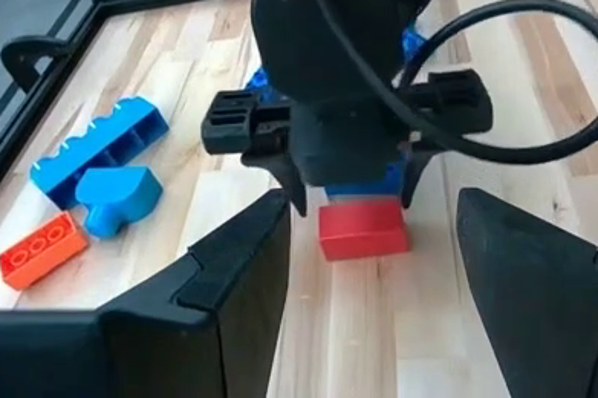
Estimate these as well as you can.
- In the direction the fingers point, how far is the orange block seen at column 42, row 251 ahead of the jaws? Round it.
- 0.25 metres.
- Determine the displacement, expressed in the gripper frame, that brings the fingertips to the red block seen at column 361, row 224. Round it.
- 0.01 metres right, 0.13 metres down, 0.21 metres forward.
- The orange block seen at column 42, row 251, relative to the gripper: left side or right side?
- Left.
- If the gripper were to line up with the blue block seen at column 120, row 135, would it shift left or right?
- Left.
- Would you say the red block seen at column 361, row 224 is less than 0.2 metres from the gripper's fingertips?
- No.
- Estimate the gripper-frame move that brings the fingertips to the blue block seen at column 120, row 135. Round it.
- 0.21 metres left, 0.12 metres down, 0.35 metres forward.
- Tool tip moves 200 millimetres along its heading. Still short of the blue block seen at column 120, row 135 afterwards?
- Yes.
